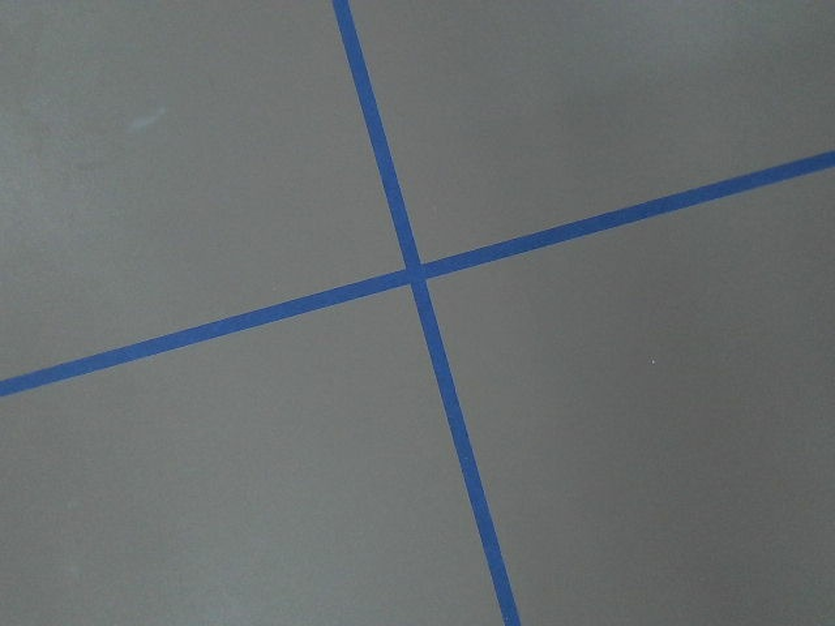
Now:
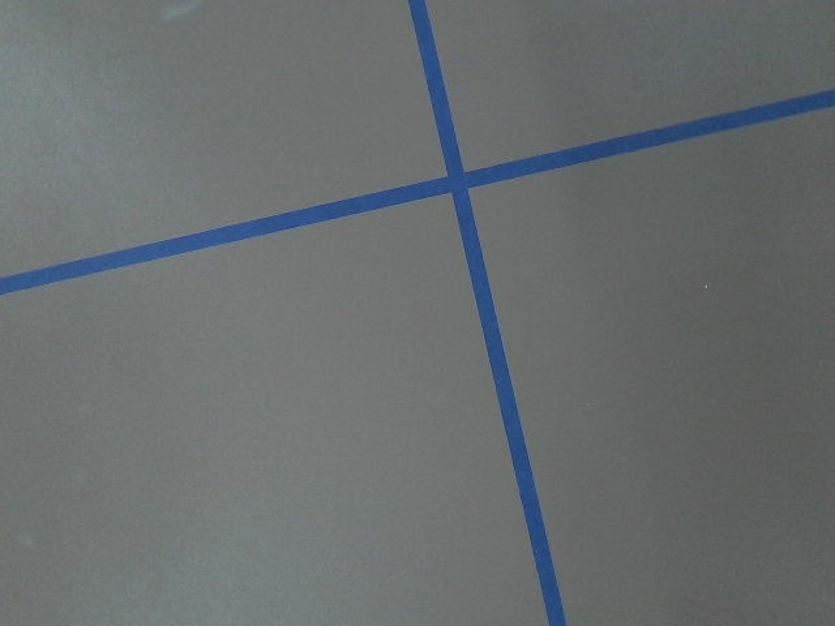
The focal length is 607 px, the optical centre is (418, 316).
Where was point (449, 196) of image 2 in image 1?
[408, 287]
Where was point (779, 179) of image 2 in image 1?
[718, 256]
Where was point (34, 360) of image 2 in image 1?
[23, 461]
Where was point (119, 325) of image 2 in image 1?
[102, 424]
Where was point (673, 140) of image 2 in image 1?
[617, 224]
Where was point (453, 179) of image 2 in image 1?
[411, 271]
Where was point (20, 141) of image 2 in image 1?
out of view
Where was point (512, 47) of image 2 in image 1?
[461, 144]
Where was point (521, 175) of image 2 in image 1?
[475, 264]
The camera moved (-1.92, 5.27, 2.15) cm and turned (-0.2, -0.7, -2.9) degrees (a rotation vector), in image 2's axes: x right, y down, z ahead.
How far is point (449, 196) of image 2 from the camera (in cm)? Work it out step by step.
Match in image 1: (408, 287)
Lens distortion: small
With the camera's turn undone = (408, 287) rotated by (0.2, 0.7, 2.9) degrees = (417, 285)
Shift in y = 285 − 196 = 89 px
Pixels from centre = 285 − 316 = -31 px
Depth = (focal length × move down − pixels from centre × move ahead) / shift = (607 × 5.27 − (-31) × 2.15) / 89 = (3198.89 − (-66.65)) / 89 = 3265.54 / 89 = 36.7 cm
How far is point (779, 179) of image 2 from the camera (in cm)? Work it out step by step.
Match in image 1: (718, 256)
Lens distortion: small
With the camera's turn undone = (718, 256) rotated by (0.2, 0.7, 2.9) degrees = (730, 269)
Shift in y = 269 − 179 = 90 px
Pixels from centre = 269 − 316 = -47 px
Depth = (focal length × move down − pixels from centre × move ahead) / shift = (607 × 5.27 − (-47) × 2.15) / 90 = (3198.89 − (-101.05)) / 90 = 3299.94 / 90 = 36.7 cm
